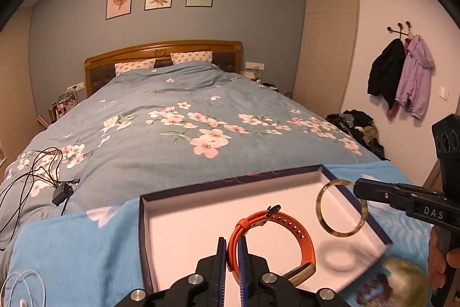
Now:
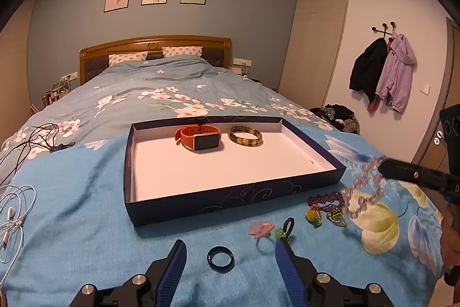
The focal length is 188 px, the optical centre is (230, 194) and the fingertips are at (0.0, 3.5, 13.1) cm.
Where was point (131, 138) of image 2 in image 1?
[143, 218]
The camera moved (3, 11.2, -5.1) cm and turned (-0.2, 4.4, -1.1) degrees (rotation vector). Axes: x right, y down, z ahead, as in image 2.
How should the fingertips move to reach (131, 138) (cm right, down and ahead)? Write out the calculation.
Same point in image 1: (143, 218)
Lens distortion: too large to triangulate
Depth by eye: about 24.3 cm
Right of the camera: about -14.8 cm
Down from the camera: about -8.3 cm
Offset = (right, down, depth) - fingertips = (-14.8, -8.3, 24.3) - (0.0, 3.5, 13.1) = (-14.8, -11.8, 11.2) cm
Between the fingers? no
